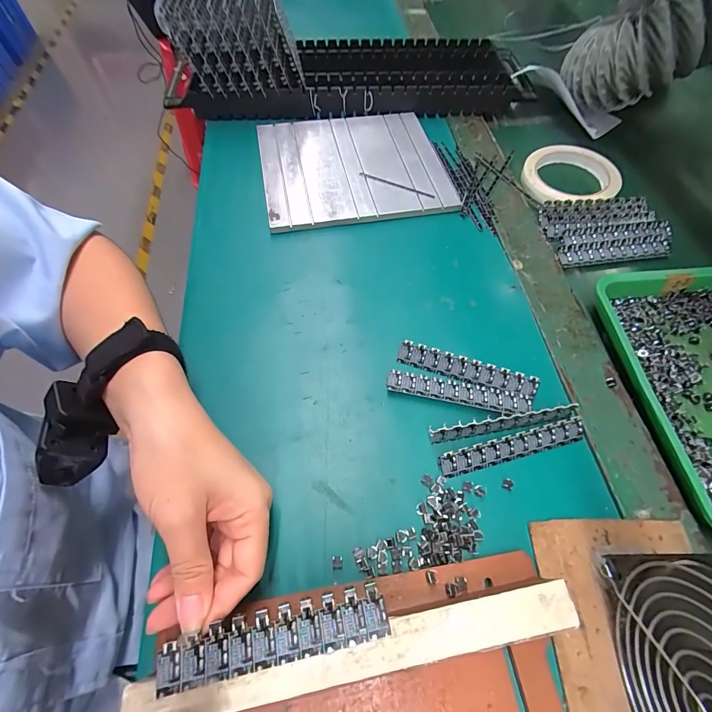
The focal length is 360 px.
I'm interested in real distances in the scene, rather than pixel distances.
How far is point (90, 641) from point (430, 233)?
0.421 metres

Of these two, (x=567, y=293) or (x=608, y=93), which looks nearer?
(x=567, y=293)

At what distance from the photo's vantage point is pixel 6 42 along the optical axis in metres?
1.762

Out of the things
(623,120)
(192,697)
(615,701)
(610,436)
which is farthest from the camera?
(623,120)

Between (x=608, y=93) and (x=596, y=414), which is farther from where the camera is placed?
(x=608, y=93)

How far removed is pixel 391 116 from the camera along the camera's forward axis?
1.540 ft

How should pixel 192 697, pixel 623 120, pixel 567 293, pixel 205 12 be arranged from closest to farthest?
pixel 192 697
pixel 567 293
pixel 205 12
pixel 623 120

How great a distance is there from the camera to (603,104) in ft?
1.414

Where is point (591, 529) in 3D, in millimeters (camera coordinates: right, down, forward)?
(153, 113, 236)

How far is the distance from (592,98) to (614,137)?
89 millimetres

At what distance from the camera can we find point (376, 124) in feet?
1.492

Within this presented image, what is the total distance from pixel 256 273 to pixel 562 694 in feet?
1.195

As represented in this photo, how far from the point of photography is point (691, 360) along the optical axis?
295mm

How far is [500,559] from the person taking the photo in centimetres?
22.3

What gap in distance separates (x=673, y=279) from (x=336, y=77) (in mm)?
440

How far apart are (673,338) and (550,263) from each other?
0.392 feet

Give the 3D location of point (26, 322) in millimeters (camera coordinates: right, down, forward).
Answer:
(-220, -22, 242)

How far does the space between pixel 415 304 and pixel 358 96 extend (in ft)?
0.996

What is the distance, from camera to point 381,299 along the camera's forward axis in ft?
1.067

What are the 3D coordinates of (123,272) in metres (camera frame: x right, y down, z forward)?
(-0.171, -0.062, 0.267)

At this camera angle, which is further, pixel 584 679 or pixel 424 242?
pixel 424 242

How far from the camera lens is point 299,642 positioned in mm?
175

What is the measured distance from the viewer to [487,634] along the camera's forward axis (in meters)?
0.180
